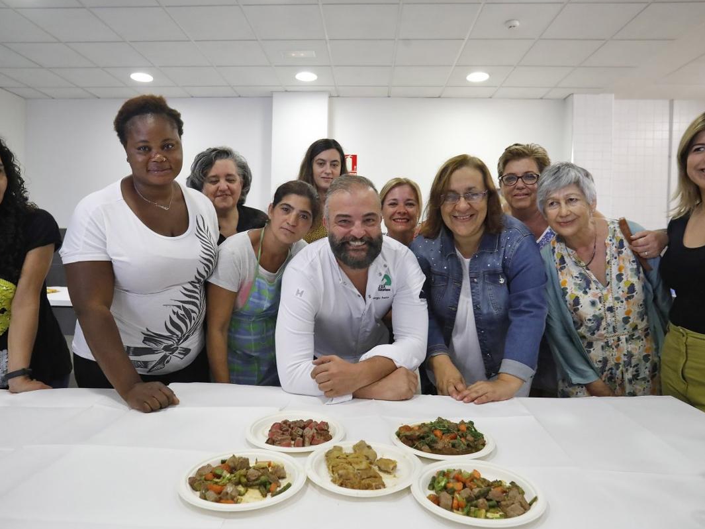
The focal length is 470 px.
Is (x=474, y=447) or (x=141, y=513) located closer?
(x=141, y=513)

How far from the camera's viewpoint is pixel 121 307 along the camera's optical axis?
1689mm

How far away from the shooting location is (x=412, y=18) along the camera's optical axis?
3851mm

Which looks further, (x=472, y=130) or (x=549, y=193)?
(x=472, y=130)

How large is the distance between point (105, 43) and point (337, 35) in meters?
2.19

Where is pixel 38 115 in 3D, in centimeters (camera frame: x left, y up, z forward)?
(426, 202, 635)

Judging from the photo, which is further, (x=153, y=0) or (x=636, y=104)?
(x=636, y=104)

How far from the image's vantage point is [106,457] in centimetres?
116

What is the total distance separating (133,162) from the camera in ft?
5.39

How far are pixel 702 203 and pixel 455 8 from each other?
264 centimetres

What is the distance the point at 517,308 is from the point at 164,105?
1.52 meters

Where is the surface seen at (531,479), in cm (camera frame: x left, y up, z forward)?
(-43, -51, 111)

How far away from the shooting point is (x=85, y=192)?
6344 millimetres

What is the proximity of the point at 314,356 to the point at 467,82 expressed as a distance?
14.7 ft

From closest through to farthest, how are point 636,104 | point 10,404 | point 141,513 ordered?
1. point 141,513
2. point 10,404
3. point 636,104

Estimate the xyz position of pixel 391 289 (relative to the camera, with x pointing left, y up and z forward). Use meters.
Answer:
(-0.16, -0.10, 1.86)

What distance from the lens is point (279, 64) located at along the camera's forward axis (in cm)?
490

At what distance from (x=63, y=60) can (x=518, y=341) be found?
535cm

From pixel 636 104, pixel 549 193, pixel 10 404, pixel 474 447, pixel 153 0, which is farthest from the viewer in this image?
pixel 636 104

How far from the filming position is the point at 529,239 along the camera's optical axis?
6.25 ft

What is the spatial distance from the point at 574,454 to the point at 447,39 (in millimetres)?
3918

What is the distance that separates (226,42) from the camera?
4.33 metres

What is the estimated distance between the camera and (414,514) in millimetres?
982
